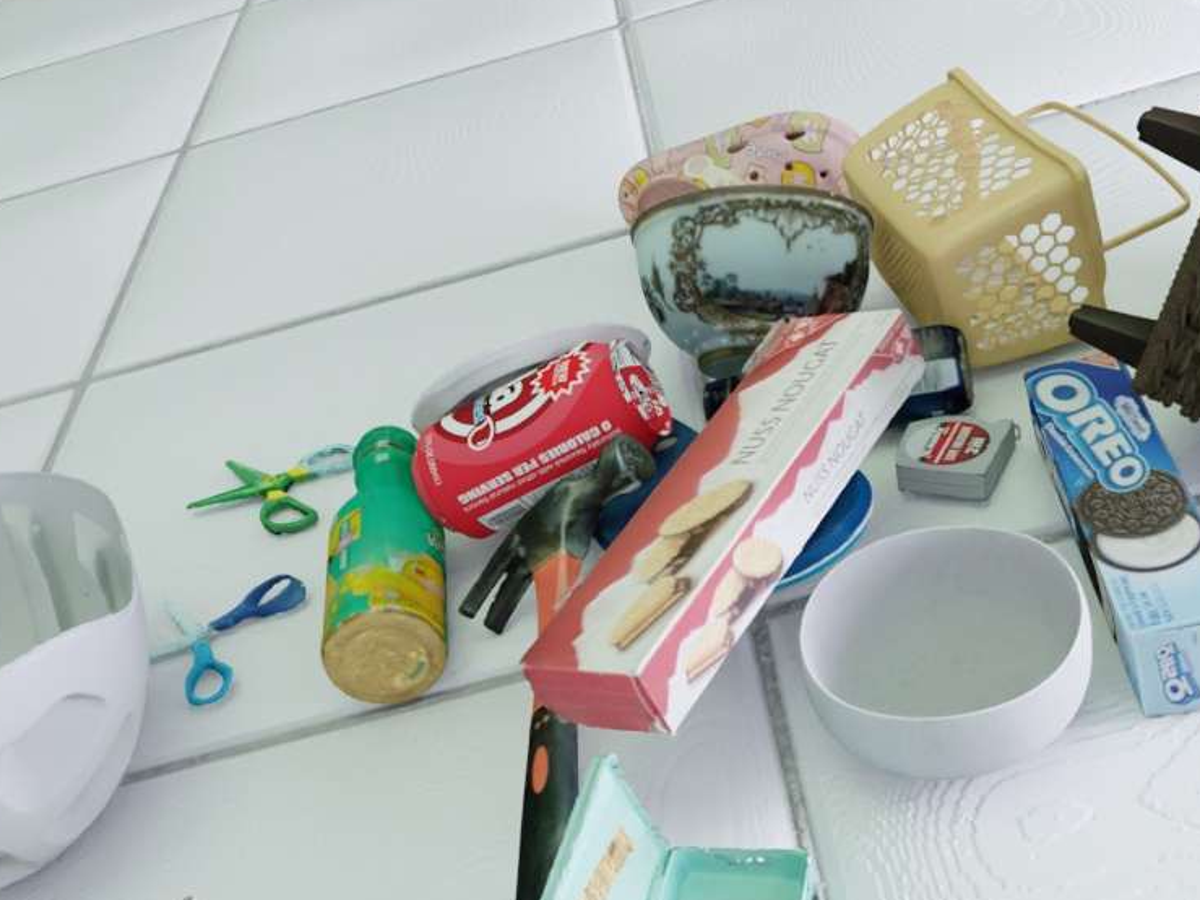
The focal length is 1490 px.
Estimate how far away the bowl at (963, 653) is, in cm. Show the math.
Edges: (798, 651), (1092, 651)
True size across the line of sight ~ 13.6 cm
Size in the image = 1092 - 798 = 294 px
Distance from the camera = focal length * true size / size in the image = 1490 * 13.6 / 294 = 68.9 cm
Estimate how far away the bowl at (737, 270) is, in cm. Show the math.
Edges: (637, 269), (870, 269)
True size across the line of sight ~ 14.9 cm
Size in the image = 870 - 637 = 233 px
Distance from the camera = focal length * true size / size in the image = 1490 * 14.9 / 233 = 95.3 cm
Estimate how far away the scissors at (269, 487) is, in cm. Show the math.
Edges: (188, 508), (351, 450)
True size across the line of sight ~ 11.8 cm
Size in the image = sqrt((351 - 188)**2 + (508 - 450)**2) = 173 px
Distance from the camera = focal length * true size / size in the image = 1490 * 11.8 / 173 = 101.6 cm
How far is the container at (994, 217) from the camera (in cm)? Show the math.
Edges: (889, 116), (1104, 305)
True size across the line of sight ~ 18.3 cm
Size in the image = sqrt((1104 - 889)**2 + (305 - 116)**2) = 286 px
Distance from the camera = focal length * true size / size in the image = 1490 * 18.3 / 286 = 95.3 cm
